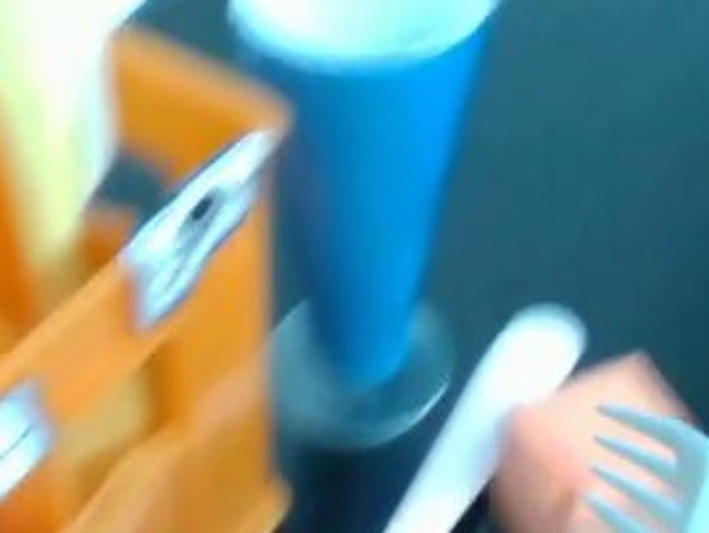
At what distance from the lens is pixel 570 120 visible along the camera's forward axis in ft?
1.973

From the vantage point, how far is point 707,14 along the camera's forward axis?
2.130ft

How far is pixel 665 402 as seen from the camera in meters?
0.495

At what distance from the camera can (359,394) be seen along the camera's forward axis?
50.7 cm

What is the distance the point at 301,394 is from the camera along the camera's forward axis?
0.511 metres

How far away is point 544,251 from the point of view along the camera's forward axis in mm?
550

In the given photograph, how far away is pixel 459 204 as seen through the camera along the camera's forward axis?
1.864ft
